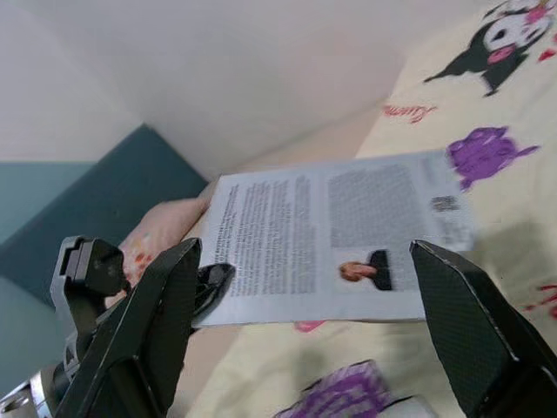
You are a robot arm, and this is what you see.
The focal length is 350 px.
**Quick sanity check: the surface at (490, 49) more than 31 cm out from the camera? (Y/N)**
Y

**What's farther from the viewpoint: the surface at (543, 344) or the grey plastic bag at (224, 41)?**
Not found

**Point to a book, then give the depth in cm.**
(339, 236), 24 cm

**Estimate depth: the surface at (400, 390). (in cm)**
28 cm

